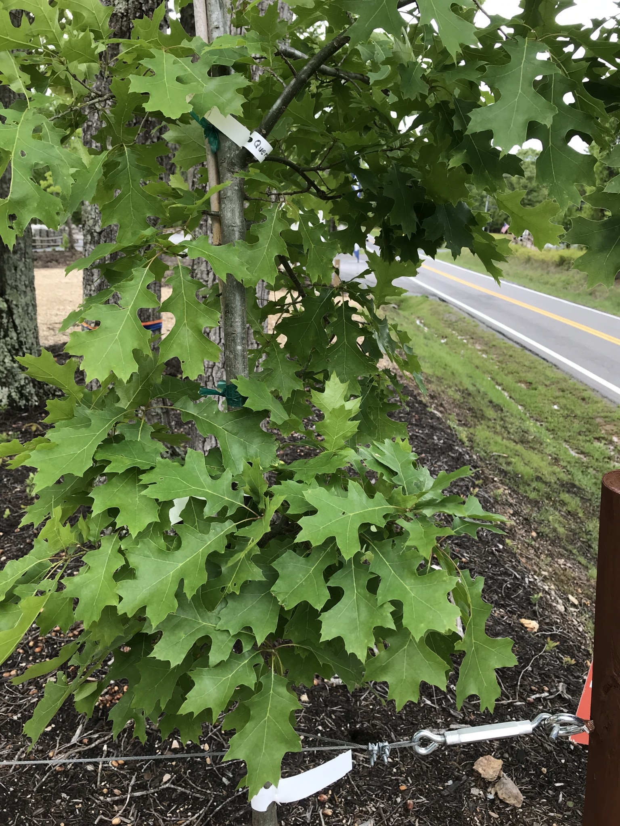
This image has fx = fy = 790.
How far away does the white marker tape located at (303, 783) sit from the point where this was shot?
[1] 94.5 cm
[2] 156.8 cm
1
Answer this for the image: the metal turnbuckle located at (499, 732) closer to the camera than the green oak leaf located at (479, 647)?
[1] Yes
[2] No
2
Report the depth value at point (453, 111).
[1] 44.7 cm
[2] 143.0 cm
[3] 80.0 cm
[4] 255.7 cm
3
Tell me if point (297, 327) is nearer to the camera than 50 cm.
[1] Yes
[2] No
2
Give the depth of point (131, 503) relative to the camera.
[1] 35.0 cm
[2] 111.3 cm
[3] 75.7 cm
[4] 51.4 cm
3
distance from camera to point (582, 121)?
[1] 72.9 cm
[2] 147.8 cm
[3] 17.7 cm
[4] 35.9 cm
1
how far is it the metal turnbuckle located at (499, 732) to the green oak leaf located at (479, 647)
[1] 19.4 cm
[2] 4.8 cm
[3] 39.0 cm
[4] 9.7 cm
1
